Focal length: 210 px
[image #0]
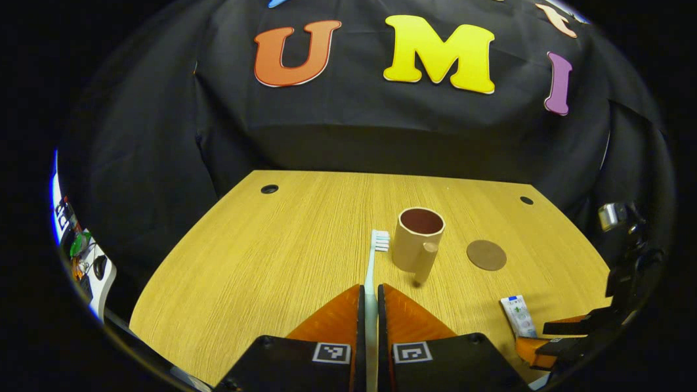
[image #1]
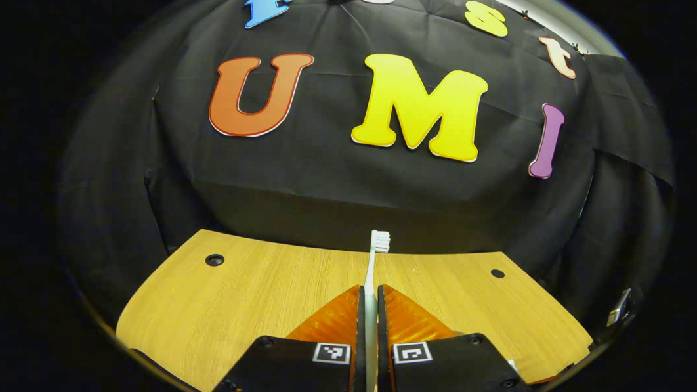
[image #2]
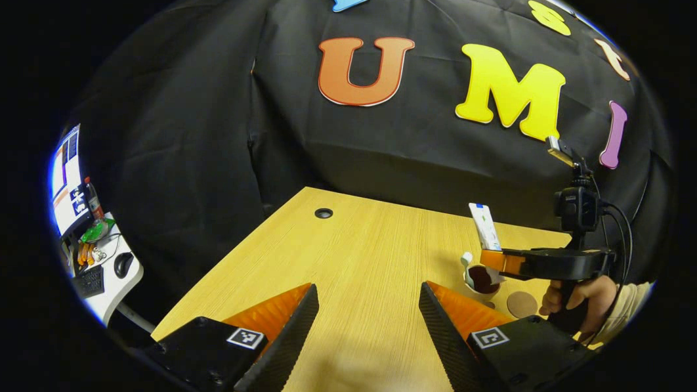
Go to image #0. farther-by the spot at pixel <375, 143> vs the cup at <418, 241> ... 333 mm
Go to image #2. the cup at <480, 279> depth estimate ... 289 mm
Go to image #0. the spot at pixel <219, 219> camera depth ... 457 mm
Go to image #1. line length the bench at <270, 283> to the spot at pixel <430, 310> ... 370 mm
